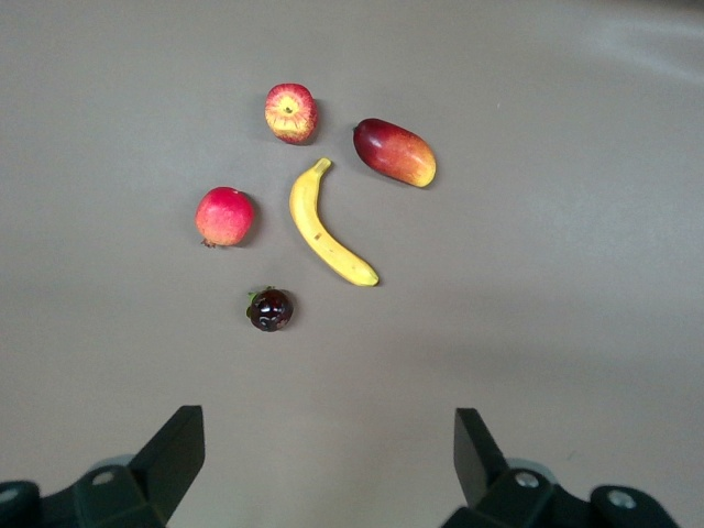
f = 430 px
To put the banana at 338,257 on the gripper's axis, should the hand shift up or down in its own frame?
You'd move up.

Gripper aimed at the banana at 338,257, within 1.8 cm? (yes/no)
No.

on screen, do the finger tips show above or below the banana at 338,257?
The finger tips appear below the banana at 338,257 in the image.

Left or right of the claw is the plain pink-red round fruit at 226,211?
The answer is left.

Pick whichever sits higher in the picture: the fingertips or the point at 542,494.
In the picture, the fingertips appear higher than the point at 542,494.

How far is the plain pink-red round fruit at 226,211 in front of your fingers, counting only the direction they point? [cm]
40.2 cm forward.

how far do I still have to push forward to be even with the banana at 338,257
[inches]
16.9 in along the approach axis.

